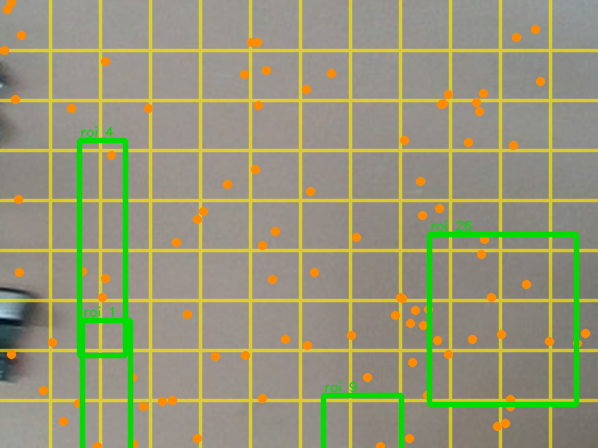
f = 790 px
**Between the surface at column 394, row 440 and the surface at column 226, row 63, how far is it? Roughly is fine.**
Approx. 27 cm.

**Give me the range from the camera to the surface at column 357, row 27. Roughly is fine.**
Approx. 43 cm.

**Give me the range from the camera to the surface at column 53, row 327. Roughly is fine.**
Approx. 49 cm.

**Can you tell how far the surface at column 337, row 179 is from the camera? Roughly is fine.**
Approx. 46 cm.

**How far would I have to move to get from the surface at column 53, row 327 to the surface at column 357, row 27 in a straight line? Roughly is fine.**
Approx. 26 cm.

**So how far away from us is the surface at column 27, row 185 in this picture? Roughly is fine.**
Approx. 46 cm.

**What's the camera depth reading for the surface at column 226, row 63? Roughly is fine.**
Approx. 43 cm.

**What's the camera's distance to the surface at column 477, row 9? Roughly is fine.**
Approx. 43 cm.

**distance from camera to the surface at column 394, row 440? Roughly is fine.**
Approx. 53 cm.

